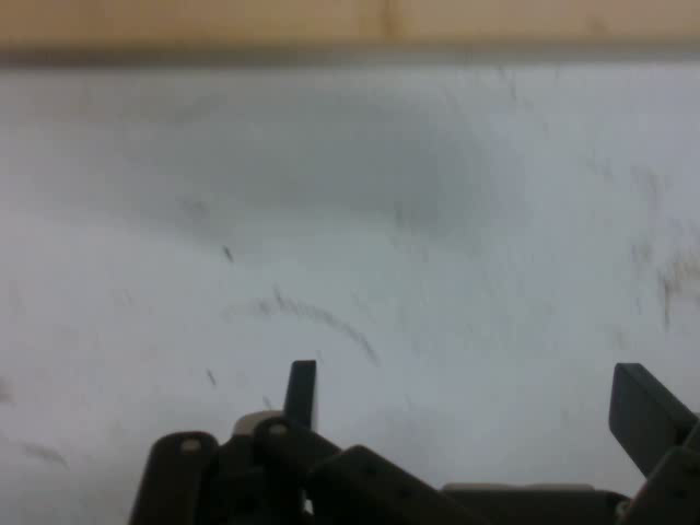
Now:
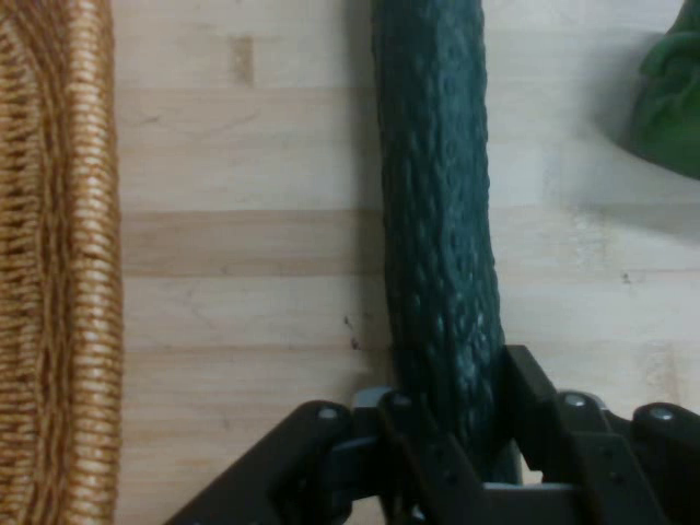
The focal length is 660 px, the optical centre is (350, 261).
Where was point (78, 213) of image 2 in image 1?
out of view
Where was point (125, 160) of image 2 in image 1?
out of view
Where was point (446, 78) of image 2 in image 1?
out of view
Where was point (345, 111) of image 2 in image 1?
out of view
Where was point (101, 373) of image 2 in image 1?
out of view
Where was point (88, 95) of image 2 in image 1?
out of view
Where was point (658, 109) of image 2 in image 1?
out of view
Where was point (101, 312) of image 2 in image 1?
out of view
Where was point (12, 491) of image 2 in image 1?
out of view
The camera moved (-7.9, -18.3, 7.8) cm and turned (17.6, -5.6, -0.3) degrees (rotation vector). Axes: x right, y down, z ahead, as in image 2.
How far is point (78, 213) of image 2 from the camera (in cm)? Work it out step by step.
Same point in image 1: out of view, so can't triangulate
Estimated depth: about 15.7 cm
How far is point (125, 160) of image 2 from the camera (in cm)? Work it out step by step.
Same point in image 1: out of view, so can't triangulate
Estimated depth: about 24.1 cm
